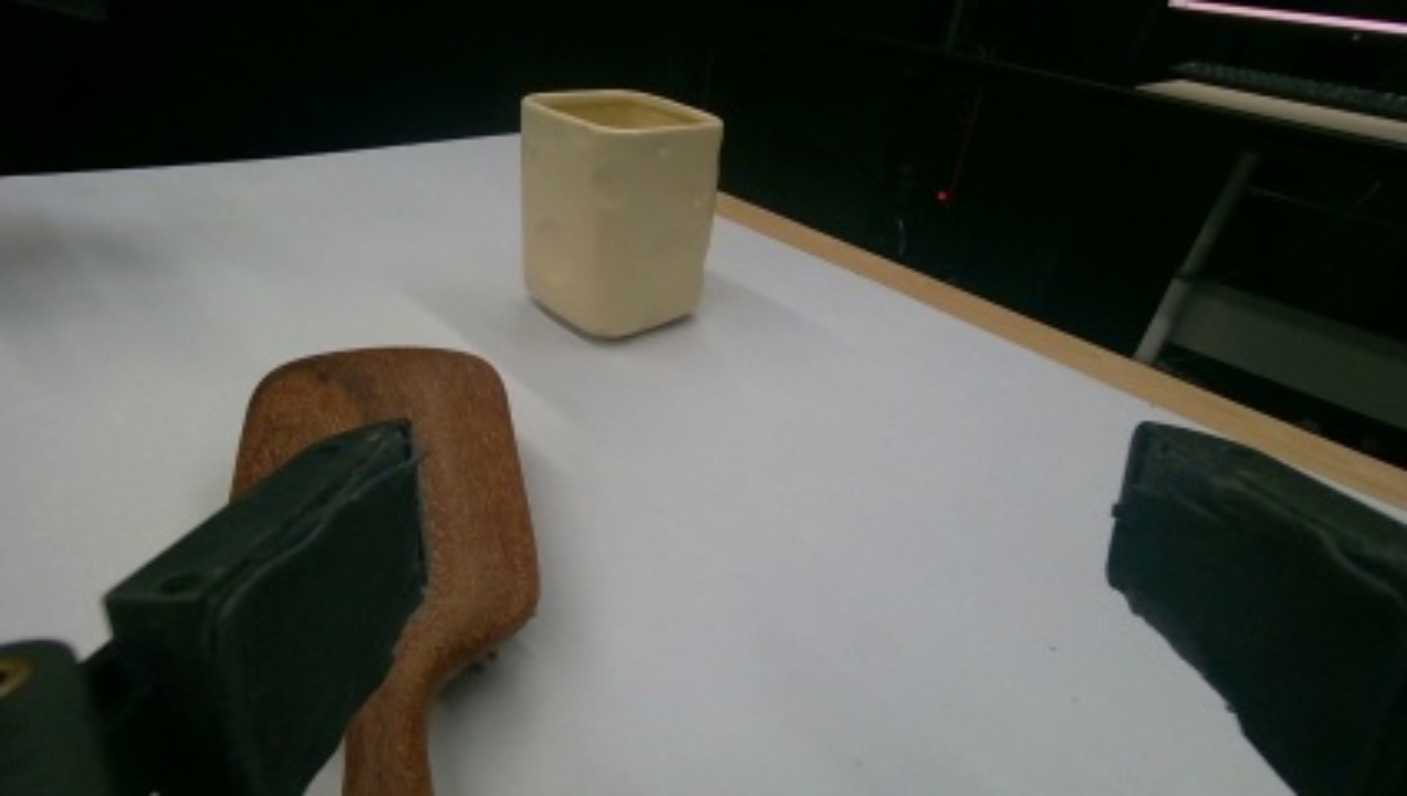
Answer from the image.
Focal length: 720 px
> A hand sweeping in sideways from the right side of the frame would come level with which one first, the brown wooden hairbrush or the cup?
the cup
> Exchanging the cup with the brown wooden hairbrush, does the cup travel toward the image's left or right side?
left
